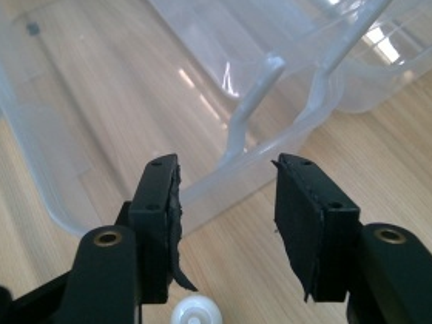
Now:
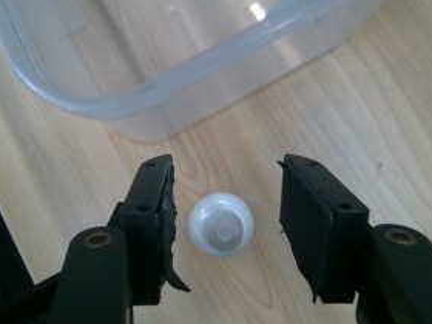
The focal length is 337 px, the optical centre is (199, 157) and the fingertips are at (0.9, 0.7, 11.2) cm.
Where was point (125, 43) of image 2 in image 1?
[121, 180]
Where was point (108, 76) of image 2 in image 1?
[107, 204]
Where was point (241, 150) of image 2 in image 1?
[214, 260]
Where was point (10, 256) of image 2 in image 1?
out of view
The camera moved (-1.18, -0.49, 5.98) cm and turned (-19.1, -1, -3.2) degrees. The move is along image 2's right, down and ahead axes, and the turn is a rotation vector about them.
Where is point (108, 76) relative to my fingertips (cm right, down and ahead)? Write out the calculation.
Match in image 1: (107, 204)
Lens distortion: small
With the camera's turn undone = (107, 204) rotated by (19.1, 1, 3.2) degrees = (113, 85)
Disparity in y = 85 - 76 = 9 px, too small to triangulate
Depth by eye ≈ 21.4 cm
Right of the camera = (x - centre x) · depth / focal length = (108 - 199) · 21.4 / 337 = -5.8 cm
Down from the camera = (y - centre y) · depth / focal length = (76 - 157) · 21.4 / 337 = -5.1 cm
Offset = (right, down, depth) - fingertips = (-5.8, -5.1, 21.4) - (0.9, 0.7, 11.2) = (-6.7, -5.8, 10.2) cm
Between the fingers? no
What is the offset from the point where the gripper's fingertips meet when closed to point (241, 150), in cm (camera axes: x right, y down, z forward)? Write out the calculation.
Match in image 1: (214, 260)
Lens distortion: small
With the camera's turn undone = (214, 260) rotated by (19.1, 1, 3.2) degrees = (217, 146)
Disparity in x = 217 - 241 = -24 px
Pixels from centre = 217 - 199 = 18 px
Depth = (focal length · move right - pixels from centre · move ahead) / disparity = (337 · (-1.18) - 18 · 5.98) / (-24) = (-397.66 - 107.64) / (-24) = -505.3 / (-24) = 21.1 cm
Right of the camera = (x - centre x) · depth / focal length = (241 - 199) · 21.1 / 337 = 2.6 cm
Down from the camera = (y - centre y) · depth / focal length = (150 - 157) · 21.1 / 337 = -0.4 cm
Offset = (right, down, depth) - fingertips = (2.6, -0.4, 21.1) - (0.9, 0.7, 11.2) = (1.7, -1.1, 9.9) cm
Between the fingers? no
